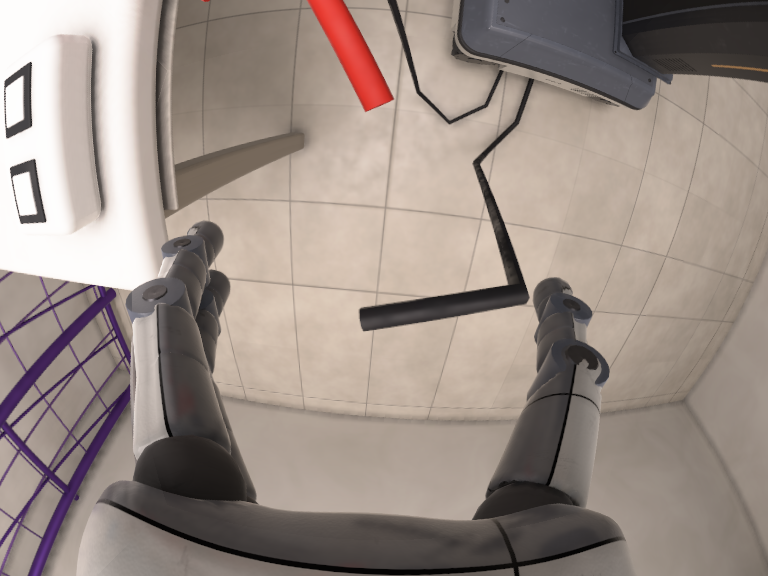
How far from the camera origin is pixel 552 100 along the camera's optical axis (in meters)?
0.753

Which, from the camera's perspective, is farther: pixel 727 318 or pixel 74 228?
pixel 727 318

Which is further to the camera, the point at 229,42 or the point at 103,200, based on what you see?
the point at 229,42

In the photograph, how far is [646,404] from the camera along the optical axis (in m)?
1.504

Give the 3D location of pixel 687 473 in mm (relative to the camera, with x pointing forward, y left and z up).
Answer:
(1027, -1755, -1073)

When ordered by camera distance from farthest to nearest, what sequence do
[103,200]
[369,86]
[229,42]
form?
1. [229,42]
2. [103,200]
3. [369,86]

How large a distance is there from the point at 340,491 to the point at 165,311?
132.5cm

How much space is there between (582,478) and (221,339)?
4.629 ft

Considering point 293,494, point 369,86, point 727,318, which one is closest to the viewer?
point 369,86

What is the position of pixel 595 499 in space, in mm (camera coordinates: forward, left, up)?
(1034, -984, -984)

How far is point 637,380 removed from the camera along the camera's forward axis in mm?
1372

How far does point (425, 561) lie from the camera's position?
24 millimetres

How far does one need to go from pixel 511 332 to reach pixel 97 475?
193.9 centimetres

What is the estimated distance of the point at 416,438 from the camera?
1367 mm

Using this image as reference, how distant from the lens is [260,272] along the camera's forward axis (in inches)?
42.19

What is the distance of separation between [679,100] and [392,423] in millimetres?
1853

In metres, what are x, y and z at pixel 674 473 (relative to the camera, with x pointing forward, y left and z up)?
(1.053, -1.635, -1.044)

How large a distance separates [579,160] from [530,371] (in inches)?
35.69

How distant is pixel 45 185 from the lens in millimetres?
114

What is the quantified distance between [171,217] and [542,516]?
125.0cm

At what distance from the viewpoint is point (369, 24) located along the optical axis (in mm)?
671

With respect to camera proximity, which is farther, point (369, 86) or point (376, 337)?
point (376, 337)

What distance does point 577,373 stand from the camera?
0.234 feet
